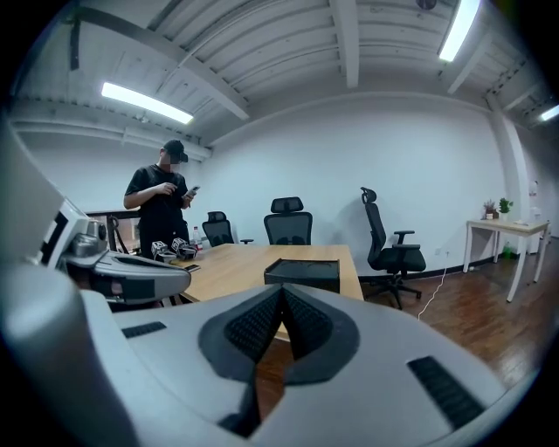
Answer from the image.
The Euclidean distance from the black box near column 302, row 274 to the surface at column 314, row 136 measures 1.87m.
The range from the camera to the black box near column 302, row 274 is 0.39m.
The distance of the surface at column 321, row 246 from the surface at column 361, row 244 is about 0.92m.
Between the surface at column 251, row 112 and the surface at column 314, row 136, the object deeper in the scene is the surface at column 251, row 112.
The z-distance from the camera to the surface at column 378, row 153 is 1.31m.
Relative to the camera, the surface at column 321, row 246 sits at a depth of 0.95m.
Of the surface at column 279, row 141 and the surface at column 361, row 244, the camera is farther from the surface at column 279, row 141.
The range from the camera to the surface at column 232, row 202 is 2.33m.
